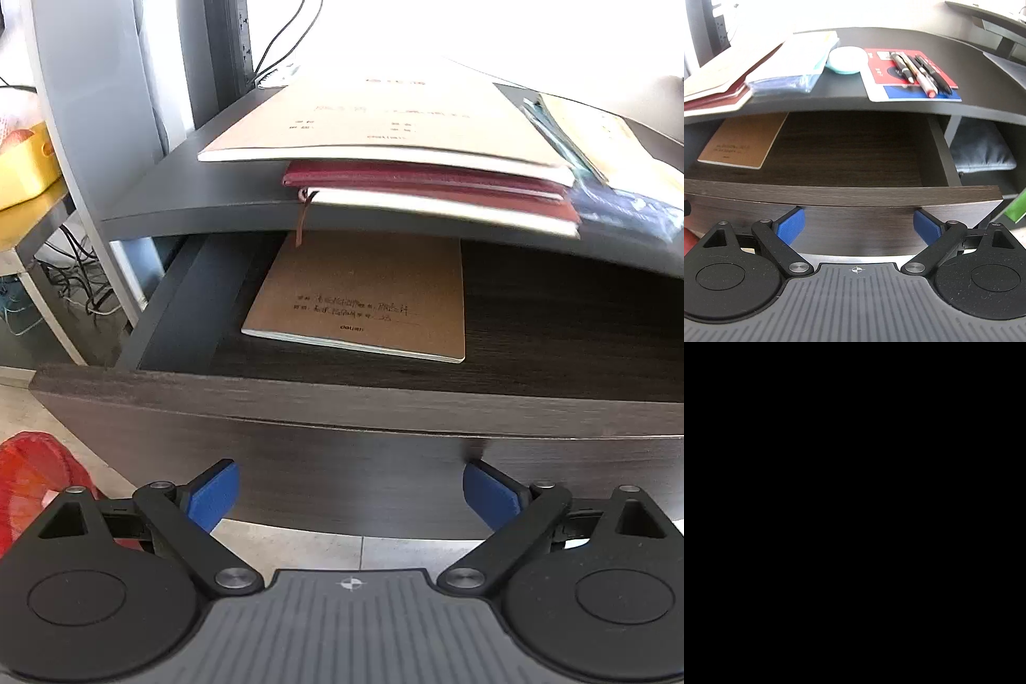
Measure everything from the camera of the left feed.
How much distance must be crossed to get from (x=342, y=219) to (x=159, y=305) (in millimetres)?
127

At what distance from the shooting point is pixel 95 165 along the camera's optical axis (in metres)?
0.420

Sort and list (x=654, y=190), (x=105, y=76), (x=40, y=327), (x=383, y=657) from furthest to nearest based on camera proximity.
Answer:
(x=40, y=327) → (x=105, y=76) → (x=654, y=190) → (x=383, y=657)

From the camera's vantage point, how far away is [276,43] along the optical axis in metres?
0.455

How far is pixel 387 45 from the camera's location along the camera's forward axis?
0.466m

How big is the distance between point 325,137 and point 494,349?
0.682 feet

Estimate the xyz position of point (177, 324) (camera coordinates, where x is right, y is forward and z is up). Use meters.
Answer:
(-0.109, 0.242, 0.013)

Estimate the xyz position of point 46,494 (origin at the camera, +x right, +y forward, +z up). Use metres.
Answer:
(-0.537, 0.515, -0.259)

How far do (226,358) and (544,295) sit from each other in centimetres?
29.2

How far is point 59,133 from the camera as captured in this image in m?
0.373

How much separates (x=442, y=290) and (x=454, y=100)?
16.4 cm

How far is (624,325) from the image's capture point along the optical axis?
307 millimetres

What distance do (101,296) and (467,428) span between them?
871 millimetres

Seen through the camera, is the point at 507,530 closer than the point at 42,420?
Yes

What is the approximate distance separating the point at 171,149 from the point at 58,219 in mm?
246

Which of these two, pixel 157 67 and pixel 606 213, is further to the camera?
pixel 157 67

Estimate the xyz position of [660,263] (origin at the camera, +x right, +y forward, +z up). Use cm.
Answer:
(20.1, 18.3, 5.5)

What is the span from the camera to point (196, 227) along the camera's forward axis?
212 mm

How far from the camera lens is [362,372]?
0.939 ft

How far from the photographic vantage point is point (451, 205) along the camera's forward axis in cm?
17.6

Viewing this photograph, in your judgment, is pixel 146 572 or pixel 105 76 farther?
pixel 105 76

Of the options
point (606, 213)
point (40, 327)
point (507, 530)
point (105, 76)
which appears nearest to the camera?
point (507, 530)

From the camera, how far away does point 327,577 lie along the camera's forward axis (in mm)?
58
